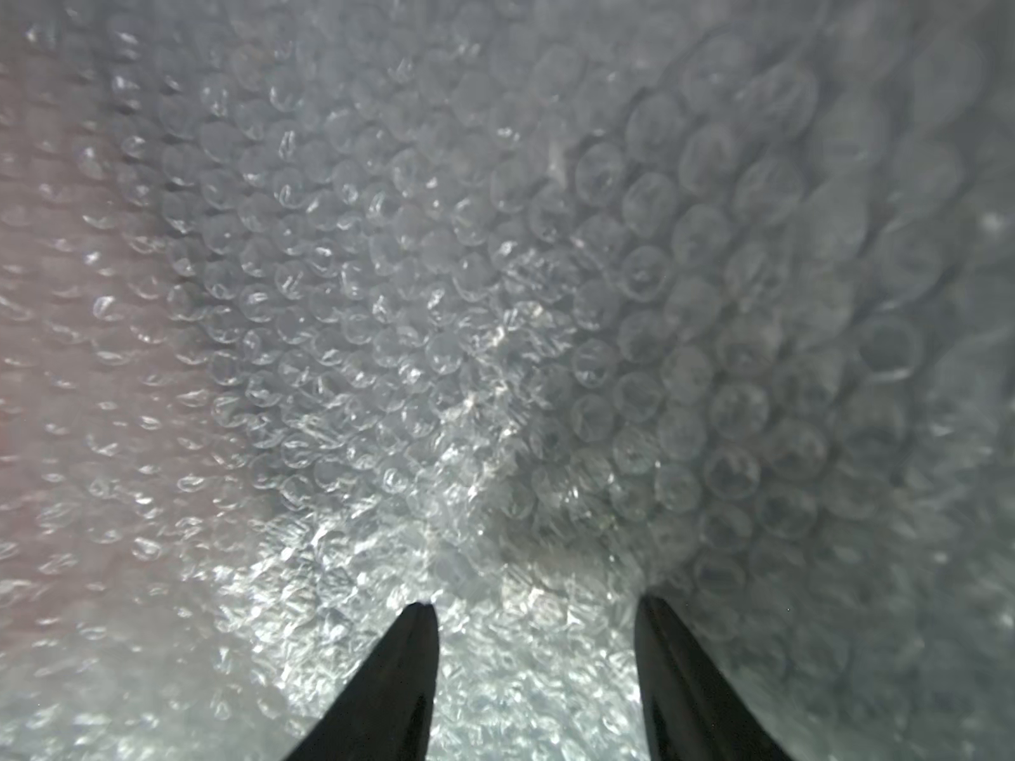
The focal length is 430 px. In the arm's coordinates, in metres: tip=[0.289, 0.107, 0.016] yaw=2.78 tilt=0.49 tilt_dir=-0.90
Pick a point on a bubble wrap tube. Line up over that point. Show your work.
Bubble wrap tube: at (512, 310)
Going straight down, the gripper lands at: (549, 609)
Error right in the picture ≈ -0.008 m
Error up in the picture ≈ 0.064 m
Picture right, in the arm's axes = (cos(yaw), sin(yaw)) = (cos(2.78), sin(2.78)) = (-0.935, 0.354)
Picture up, in the arm's axes = (-sin(yaw), cos(yaw)) = (-0.354, -0.935)
Move = error right * picture right + error up * picture up = -0.008 * (-0.935, 0.354) + 0.064 * (-0.354, -0.935) = (-0.015, -0.063) m
New position = tip + move = (0.289, 0.107) + (-0.015, -0.063) = (0.274, 0.044) m
Length of the move = sqrt((-0.015)^2 + (-0.063)^2) = 0.065 m
Already lined up (within 0.02 m)? 0.065 >= 0.02, so no
